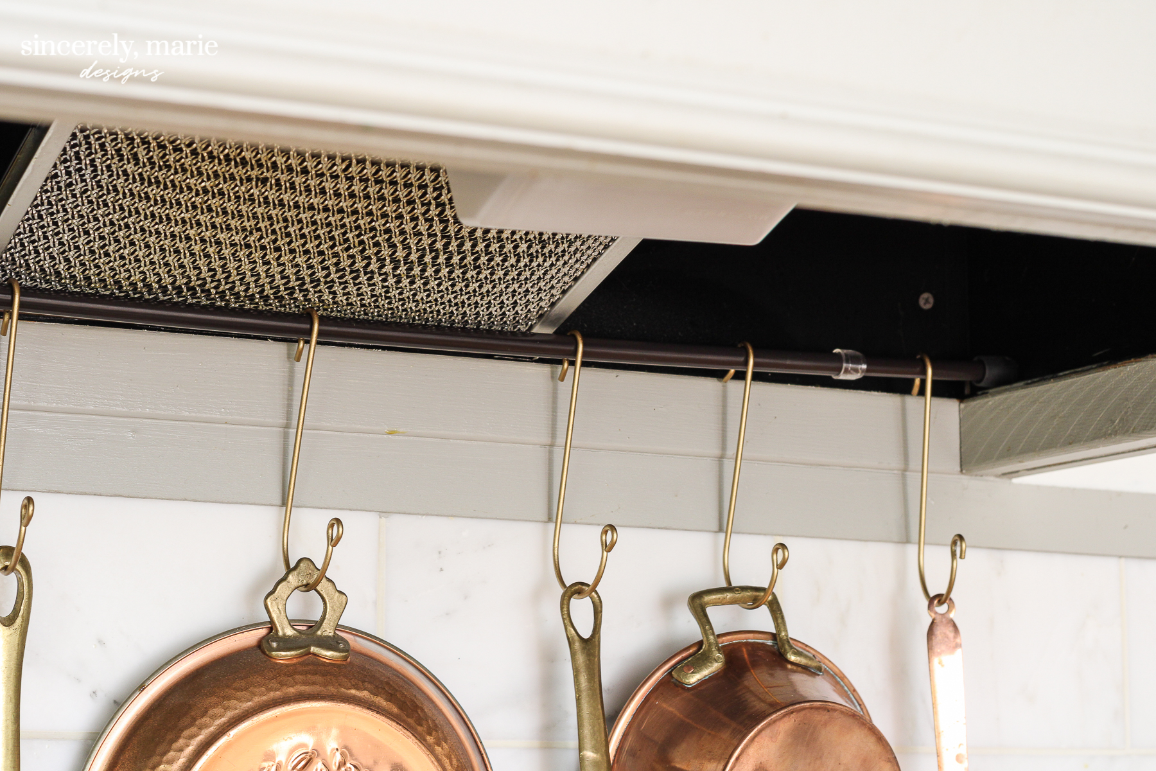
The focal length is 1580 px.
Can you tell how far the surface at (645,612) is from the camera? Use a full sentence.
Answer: The surface at (645,612) lies at roughly 73.7 centimetres from the camera.
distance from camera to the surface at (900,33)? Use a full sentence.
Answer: The z-distance from the camera to the surface at (900,33) is 45.5 centimetres.
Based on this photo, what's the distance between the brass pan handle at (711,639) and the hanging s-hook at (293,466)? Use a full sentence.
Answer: The estimated distance from the hanging s-hook at (293,466) to the brass pan handle at (711,639) is 20.2 centimetres.
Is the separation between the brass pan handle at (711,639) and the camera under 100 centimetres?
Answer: yes
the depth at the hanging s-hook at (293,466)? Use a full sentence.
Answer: The distance from the camera to the hanging s-hook at (293,466) comes out to 67.5 centimetres.
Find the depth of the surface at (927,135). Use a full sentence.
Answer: From the look of it, the surface at (927,135) is 45.4 centimetres from the camera.
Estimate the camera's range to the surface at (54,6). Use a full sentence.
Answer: From where the picture was taken, the surface at (54,6) is about 41.1 centimetres away.
